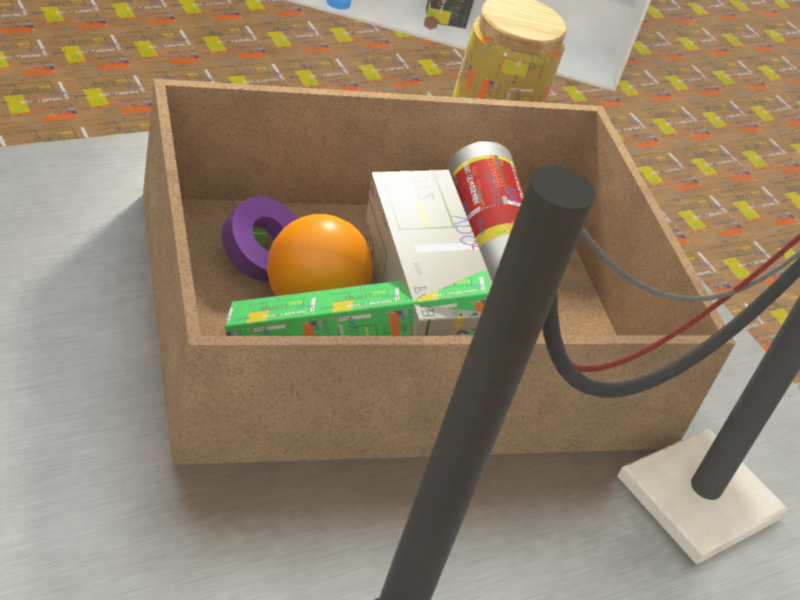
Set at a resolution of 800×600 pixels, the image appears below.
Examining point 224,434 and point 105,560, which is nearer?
point 105,560

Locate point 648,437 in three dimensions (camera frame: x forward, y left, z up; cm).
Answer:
(96.3, -19.5, -10.8)

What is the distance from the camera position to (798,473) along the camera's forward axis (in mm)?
991

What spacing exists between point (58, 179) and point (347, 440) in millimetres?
372

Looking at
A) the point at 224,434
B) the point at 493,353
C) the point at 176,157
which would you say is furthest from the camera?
the point at 176,157

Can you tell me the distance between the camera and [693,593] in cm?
87.8

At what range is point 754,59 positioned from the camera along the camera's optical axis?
329.0cm

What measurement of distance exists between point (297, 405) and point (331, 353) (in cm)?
5.4

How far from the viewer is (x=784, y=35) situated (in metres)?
3.437

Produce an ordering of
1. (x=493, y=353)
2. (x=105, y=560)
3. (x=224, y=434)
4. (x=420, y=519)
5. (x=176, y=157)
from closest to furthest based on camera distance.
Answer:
(x=493, y=353), (x=420, y=519), (x=105, y=560), (x=224, y=434), (x=176, y=157)

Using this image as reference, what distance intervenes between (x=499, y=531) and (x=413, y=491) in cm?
6.8

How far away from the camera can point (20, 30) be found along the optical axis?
104.08 inches

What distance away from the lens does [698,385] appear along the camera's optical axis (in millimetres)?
930

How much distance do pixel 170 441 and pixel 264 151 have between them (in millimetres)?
297

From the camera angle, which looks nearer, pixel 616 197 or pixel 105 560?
pixel 105 560

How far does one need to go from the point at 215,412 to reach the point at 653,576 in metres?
0.334

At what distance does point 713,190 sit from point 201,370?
216.3cm

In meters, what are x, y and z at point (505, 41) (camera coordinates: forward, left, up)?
(1.108, -0.095, 0.233)

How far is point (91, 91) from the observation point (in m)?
2.537

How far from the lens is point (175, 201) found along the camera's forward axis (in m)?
0.883

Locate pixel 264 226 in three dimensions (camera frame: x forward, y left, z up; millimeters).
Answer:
(1031, 114, 62)

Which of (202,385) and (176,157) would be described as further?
(176,157)

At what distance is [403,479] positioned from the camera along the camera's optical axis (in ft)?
2.943
